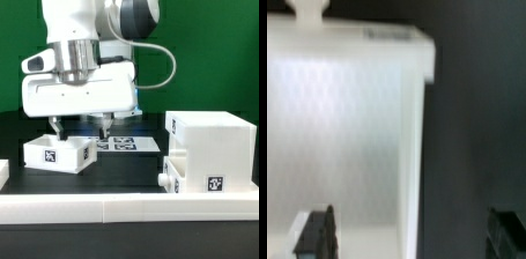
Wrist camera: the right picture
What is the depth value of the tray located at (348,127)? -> 11.9 centimetres.
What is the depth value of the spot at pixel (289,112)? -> 11.2 centimetres.
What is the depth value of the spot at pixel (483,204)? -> 14.7 centimetres.
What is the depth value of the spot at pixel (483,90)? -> 12.7 centimetres.
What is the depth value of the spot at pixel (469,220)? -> 14.9 centimetres.
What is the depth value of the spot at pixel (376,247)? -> 13.4 centimetres.
